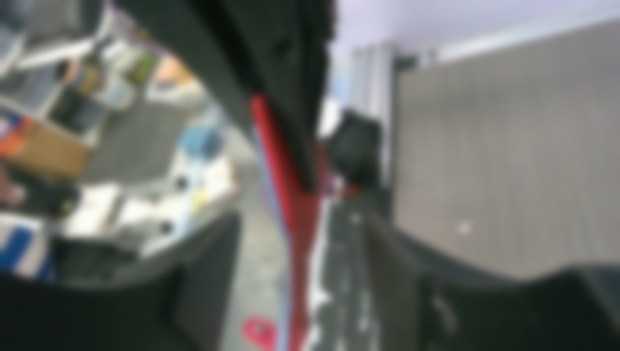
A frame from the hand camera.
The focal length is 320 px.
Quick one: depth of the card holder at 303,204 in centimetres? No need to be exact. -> Estimated at 16 centimetres.
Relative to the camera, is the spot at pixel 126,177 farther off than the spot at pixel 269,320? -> yes
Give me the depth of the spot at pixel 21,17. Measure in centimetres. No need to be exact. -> The camera is 293 centimetres from the spot at pixel 21,17.
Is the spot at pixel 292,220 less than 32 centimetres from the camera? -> yes
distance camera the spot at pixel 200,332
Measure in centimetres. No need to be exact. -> About 9 centimetres.
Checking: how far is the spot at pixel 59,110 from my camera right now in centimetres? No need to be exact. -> The camera is 314 centimetres from the spot at pixel 59,110.
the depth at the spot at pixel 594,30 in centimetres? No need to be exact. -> I'd estimate 47 centimetres.
